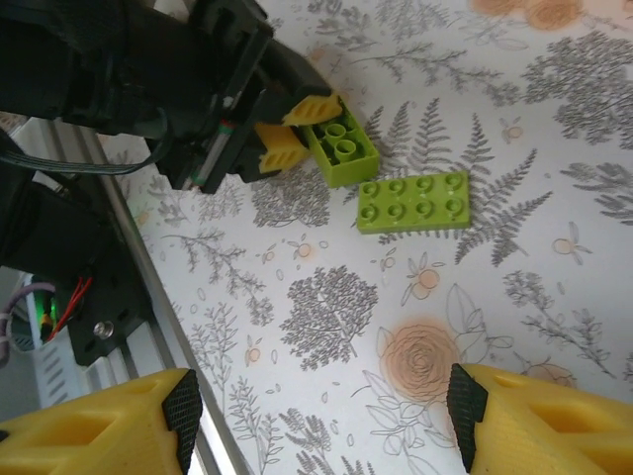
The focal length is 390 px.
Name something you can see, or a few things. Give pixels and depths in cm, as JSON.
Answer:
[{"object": "green lego", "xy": [343, 147], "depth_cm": 24.3}]

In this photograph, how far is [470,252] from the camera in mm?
207

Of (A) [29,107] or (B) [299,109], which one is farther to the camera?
(B) [299,109]

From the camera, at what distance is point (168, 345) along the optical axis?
26.7 centimetres

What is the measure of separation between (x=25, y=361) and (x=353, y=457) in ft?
0.975

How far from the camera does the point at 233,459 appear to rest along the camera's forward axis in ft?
0.711

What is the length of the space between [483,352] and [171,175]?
0.606ft

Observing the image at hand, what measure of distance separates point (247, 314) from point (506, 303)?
153 mm

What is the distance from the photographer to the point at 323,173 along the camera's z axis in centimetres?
24.9

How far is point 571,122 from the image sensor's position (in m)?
0.211

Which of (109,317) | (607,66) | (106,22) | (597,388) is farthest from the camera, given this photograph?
(109,317)

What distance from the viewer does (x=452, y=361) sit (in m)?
0.191

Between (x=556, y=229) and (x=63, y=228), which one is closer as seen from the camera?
(x=556, y=229)

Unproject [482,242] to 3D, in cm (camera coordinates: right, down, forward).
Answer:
(8.7, 0.3, 20.7)

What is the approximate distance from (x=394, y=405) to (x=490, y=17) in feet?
0.842

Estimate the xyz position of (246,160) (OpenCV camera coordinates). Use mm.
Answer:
(-41, -43, 219)

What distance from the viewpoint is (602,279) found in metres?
0.177

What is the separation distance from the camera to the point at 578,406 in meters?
0.069
